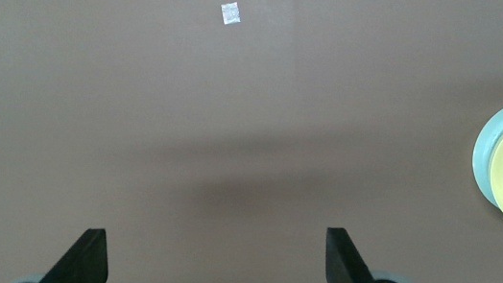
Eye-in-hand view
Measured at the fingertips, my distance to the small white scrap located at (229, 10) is 42.7 cm.
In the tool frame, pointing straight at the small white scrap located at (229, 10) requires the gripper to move up.
